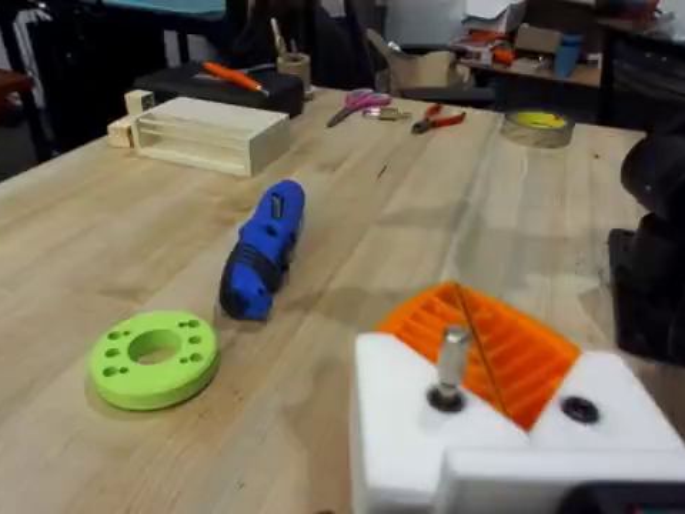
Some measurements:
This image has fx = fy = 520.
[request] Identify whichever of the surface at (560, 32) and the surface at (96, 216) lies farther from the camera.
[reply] The surface at (560, 32).
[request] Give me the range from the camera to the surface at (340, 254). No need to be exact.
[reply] 21 inches.
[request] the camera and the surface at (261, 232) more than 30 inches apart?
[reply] No.
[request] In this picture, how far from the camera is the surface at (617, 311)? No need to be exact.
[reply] 18 inches.
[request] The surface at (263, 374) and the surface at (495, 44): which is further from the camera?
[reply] The surface at (495, 44).
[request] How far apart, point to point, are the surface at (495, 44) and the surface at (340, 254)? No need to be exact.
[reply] 73 inches.
